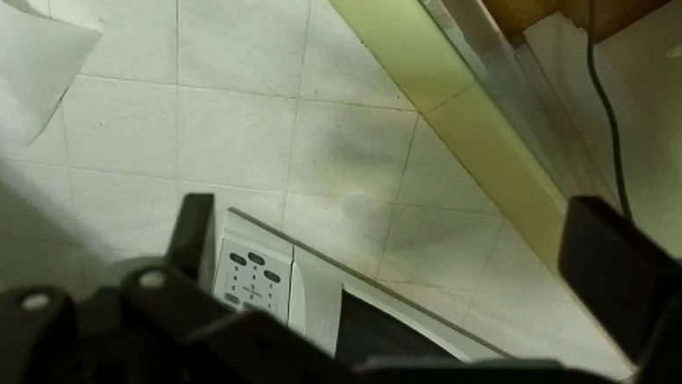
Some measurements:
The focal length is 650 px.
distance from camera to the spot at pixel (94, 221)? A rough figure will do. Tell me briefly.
The depth is 68cm.
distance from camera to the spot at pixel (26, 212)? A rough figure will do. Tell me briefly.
The depth is 67cm.
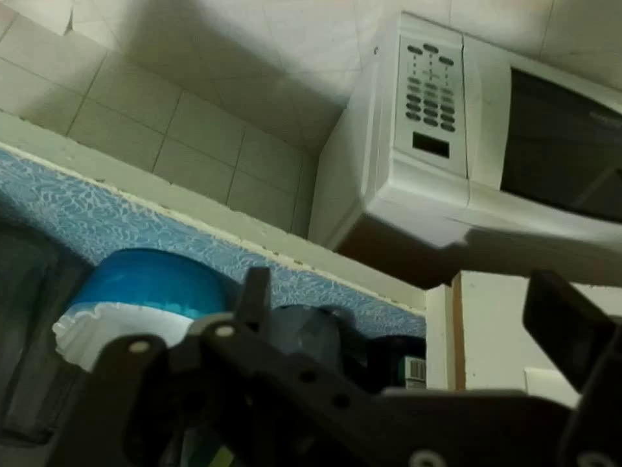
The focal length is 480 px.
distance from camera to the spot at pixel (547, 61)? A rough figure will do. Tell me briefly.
The depth is 60cm.
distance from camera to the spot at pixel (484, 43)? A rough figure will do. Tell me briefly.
The depth is 57cm.
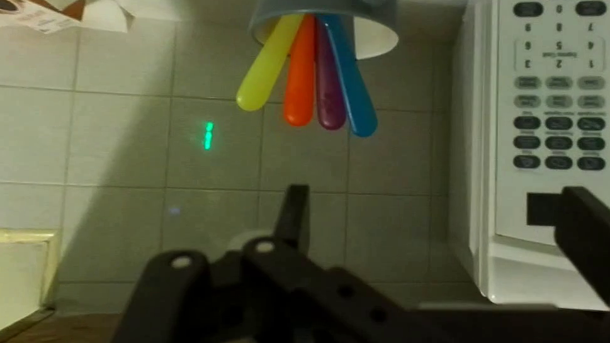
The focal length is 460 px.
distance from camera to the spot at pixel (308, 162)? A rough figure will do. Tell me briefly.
The depth is 59cm.
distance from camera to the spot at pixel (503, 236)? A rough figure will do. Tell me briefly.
The depth is 28cm.
